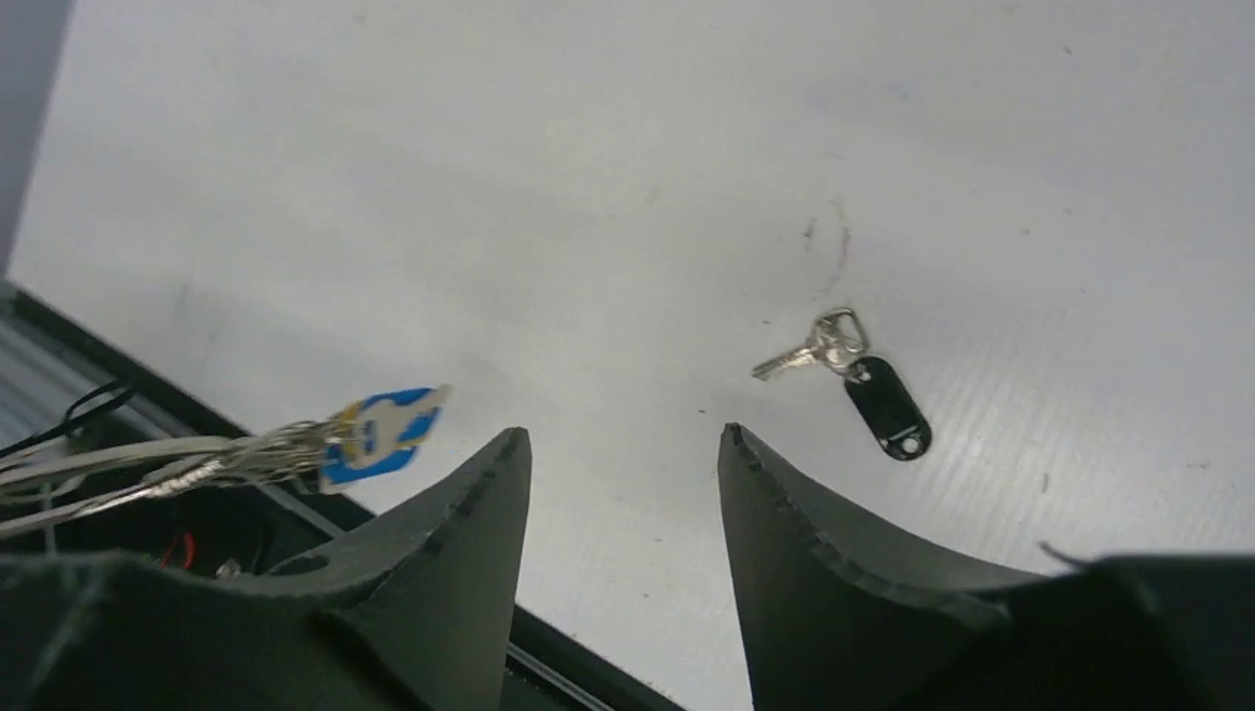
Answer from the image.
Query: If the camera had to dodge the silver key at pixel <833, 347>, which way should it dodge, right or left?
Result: left
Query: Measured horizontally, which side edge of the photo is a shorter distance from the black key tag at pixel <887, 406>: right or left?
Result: right
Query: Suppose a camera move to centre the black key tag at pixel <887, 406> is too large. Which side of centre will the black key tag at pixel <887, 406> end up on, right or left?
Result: left
